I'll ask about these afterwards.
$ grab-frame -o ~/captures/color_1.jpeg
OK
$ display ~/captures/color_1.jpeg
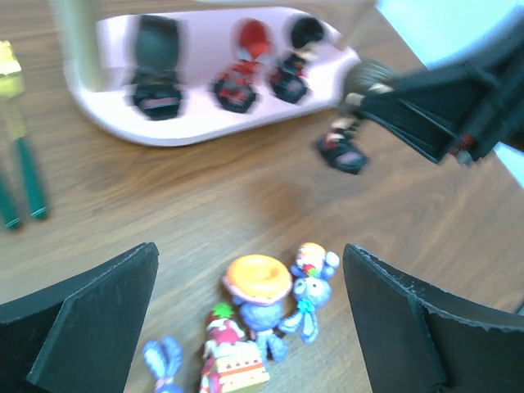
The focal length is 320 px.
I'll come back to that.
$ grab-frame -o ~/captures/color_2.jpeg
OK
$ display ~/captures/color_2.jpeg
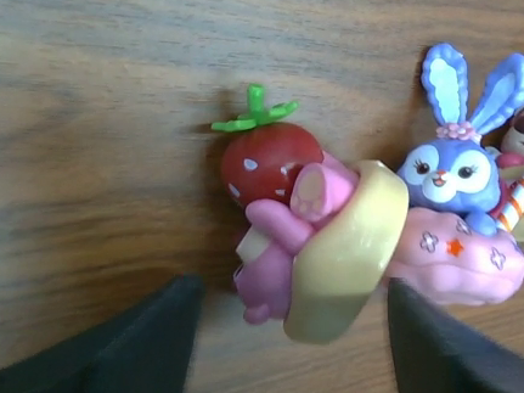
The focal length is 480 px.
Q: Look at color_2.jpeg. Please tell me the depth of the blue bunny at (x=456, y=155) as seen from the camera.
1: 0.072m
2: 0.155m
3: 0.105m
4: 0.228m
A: 2
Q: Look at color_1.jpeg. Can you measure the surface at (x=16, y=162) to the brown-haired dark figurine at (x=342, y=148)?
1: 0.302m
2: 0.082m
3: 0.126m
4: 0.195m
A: 1
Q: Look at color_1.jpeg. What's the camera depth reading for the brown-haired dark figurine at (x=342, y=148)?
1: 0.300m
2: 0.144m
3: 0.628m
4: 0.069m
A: 1
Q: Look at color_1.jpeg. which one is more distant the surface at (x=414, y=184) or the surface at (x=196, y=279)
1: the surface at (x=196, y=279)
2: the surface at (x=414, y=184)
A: 2
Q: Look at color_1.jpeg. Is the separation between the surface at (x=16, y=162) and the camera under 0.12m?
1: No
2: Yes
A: 1
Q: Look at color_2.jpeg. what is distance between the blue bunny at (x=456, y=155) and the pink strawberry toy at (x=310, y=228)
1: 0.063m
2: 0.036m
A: 1
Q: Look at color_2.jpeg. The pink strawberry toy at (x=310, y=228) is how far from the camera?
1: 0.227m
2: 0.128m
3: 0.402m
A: 2
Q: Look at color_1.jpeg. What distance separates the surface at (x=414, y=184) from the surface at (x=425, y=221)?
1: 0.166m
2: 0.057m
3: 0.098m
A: 2
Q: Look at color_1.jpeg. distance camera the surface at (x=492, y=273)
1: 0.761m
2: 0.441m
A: 2
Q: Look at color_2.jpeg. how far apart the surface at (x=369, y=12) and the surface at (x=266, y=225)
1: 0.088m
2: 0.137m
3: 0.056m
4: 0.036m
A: 1
